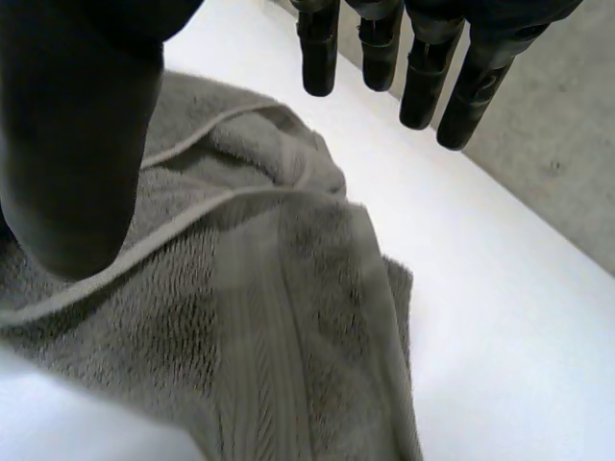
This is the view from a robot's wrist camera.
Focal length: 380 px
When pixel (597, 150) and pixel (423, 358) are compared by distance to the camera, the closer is pixel (423, 358).
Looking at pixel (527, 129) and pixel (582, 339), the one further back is pixel (527, 129).
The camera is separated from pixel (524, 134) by 62.2 cm.
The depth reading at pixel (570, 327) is 47.4 cm.
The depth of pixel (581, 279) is 54.3 cm.
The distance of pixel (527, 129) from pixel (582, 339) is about 33.8 cm.
